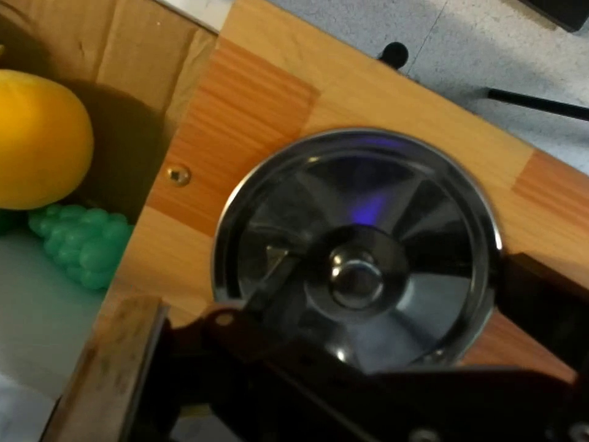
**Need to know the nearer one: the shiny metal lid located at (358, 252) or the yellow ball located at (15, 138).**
the shiny metal lid

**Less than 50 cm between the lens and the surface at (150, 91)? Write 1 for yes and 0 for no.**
1

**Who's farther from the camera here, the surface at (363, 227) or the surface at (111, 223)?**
the surface at (111, 223)

